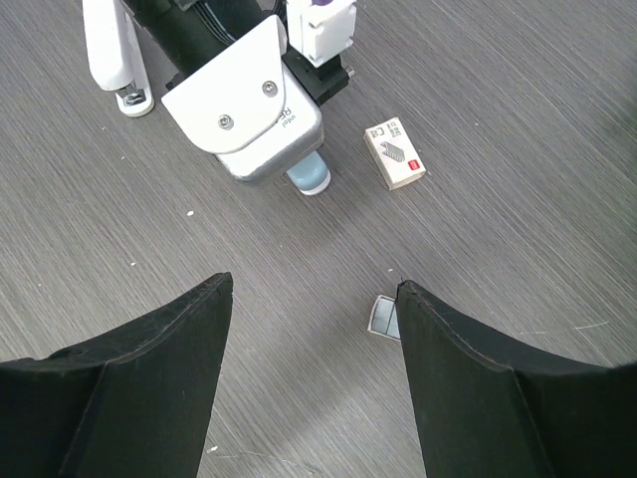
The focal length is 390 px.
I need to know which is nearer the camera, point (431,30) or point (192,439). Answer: point (192,439)
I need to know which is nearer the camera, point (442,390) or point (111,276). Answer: point (442,390)
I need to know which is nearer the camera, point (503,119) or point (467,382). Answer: point (467,382)
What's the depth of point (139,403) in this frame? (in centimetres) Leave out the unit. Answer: 7.5
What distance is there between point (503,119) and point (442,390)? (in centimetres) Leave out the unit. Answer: 31.8
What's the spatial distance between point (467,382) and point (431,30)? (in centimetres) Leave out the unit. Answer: 37.0
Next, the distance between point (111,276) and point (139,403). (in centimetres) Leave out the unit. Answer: 27.8
